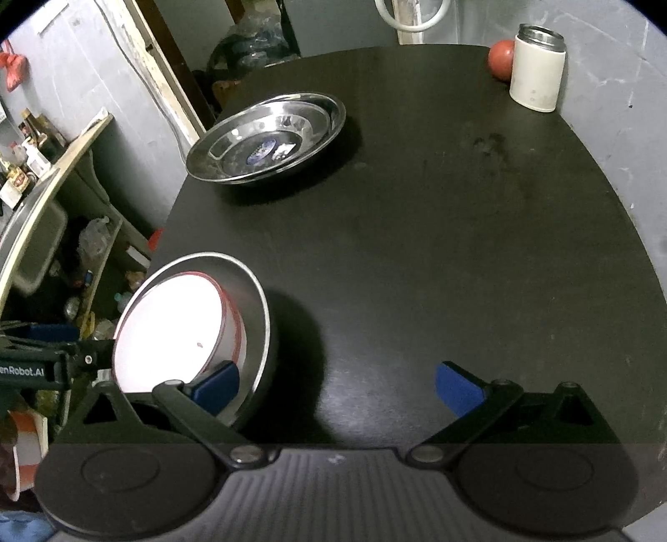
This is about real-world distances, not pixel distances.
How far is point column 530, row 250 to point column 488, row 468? 207 millimetres
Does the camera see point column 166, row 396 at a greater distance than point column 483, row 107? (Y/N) N
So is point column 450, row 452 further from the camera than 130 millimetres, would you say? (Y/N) N
